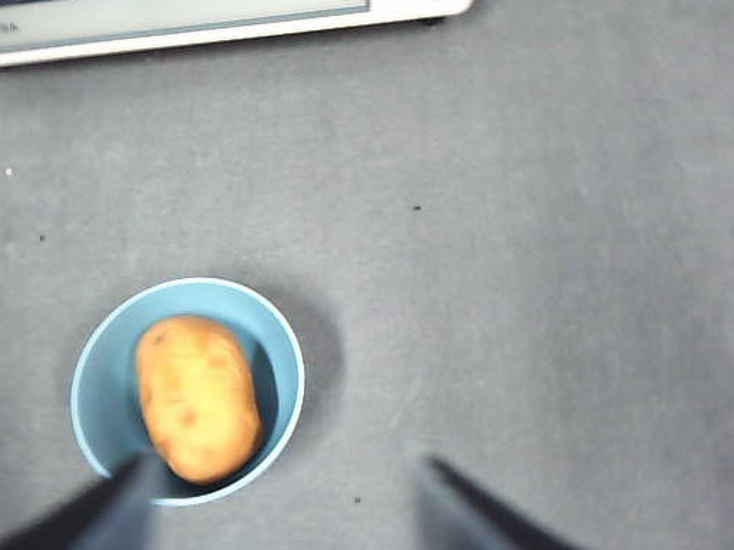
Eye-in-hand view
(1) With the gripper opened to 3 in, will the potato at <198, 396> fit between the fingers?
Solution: Yes.
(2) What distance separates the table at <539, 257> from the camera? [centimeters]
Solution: 38.5 cm.
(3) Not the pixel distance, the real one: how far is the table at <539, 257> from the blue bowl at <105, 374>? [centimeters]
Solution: 25.9 cm.
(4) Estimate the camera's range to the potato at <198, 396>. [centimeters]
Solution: 31.9 cm.
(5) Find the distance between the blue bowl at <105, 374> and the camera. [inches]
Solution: 13.7 in.
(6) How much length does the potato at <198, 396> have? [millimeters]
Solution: 89 mm.
